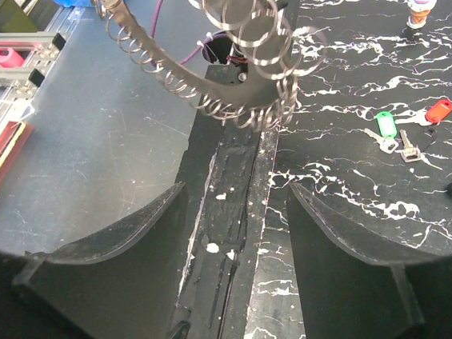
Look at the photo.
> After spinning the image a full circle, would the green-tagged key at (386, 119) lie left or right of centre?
right
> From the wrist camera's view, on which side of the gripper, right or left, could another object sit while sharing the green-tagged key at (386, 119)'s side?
right
